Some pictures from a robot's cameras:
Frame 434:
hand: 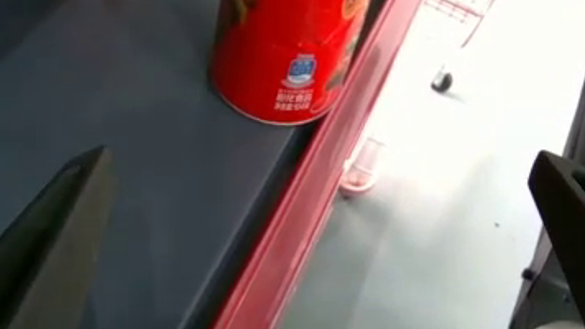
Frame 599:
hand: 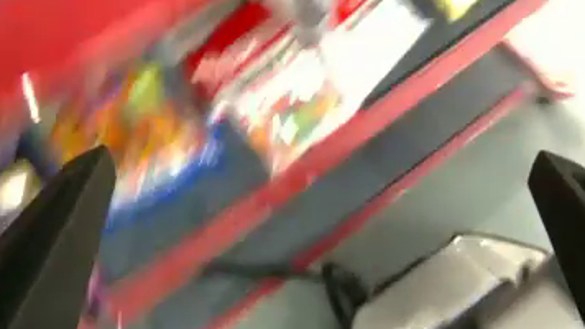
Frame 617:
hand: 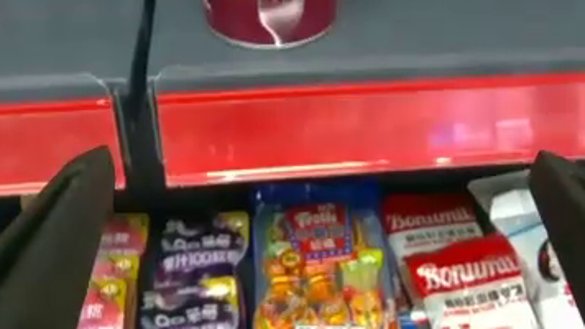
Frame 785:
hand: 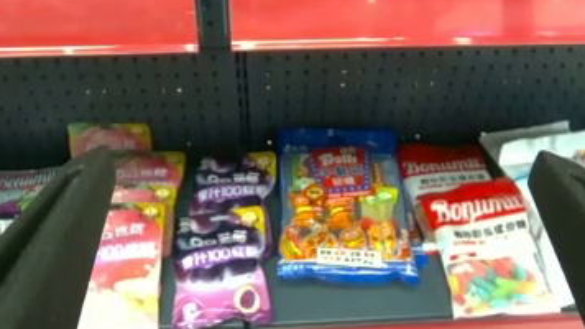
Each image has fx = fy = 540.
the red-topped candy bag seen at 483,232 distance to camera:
24.9 inches.
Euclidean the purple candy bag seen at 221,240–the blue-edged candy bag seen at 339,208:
5.8 inches.
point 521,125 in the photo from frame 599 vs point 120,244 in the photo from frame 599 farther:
Point 521,125 in the photo from frame 599.
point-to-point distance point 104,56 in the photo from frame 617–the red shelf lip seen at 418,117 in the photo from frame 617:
5.5 inches.
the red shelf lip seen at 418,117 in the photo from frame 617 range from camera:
9.2 inches.
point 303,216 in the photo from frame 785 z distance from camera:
25.4 inches.
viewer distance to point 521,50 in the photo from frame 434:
69.3 inches.
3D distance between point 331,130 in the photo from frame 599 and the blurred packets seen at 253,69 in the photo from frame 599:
4.2 inches.
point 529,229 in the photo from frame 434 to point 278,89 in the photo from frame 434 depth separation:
46.5 inches.
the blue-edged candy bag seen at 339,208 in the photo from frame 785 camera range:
25.8 inches.
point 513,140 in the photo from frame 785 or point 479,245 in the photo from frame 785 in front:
Point 479,245 in the photo from frame 785.
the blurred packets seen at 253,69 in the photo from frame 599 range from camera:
22.7 inches.
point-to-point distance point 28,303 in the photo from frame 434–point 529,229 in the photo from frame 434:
59.3 inches.
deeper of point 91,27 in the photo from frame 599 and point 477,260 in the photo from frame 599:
Point 477,260 in the photo from frame 599.
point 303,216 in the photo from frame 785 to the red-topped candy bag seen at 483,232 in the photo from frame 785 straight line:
8.4 inches.
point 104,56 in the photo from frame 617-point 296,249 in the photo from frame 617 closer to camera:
Point 104,56 in the photo from frame 617.
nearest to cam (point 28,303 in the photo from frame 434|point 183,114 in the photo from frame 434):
Point 28,303 in the photo from frame 434.
